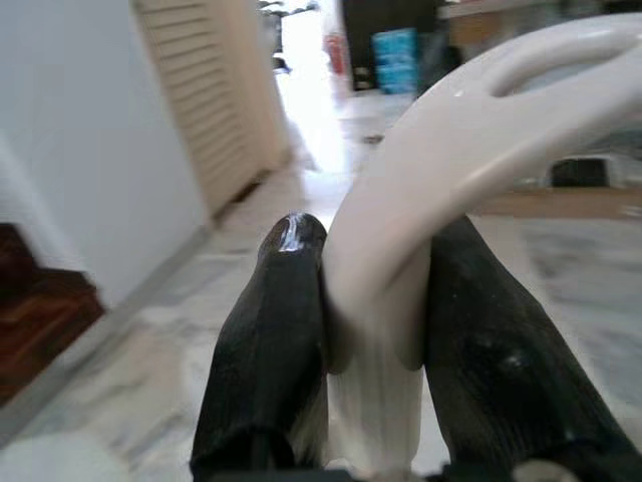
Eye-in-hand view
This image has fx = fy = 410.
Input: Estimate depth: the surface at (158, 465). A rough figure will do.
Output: Estimated at 88 cm.
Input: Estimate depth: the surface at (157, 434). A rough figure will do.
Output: Estimated at 94 cm.
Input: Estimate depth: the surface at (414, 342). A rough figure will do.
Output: Estimated at 7 cm.
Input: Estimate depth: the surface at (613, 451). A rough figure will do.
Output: Estimated at 8 cm.
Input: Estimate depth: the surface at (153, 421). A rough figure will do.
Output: Estimated at 97 cm.
